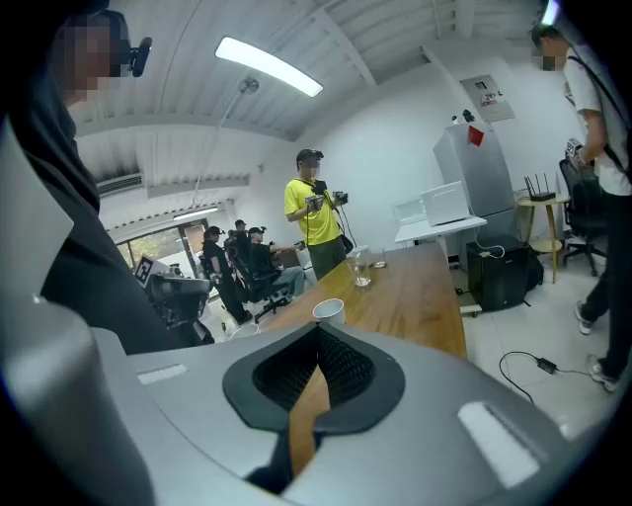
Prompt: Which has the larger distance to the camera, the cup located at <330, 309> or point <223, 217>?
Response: point <223, 217>

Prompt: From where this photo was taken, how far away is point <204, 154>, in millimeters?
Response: 1883 mm

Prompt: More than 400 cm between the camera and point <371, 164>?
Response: no

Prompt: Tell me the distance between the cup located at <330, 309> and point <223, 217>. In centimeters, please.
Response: 517.0 cm

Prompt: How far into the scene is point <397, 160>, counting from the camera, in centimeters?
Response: 162.0 cm

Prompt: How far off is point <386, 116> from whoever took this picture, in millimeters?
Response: 1483 mm

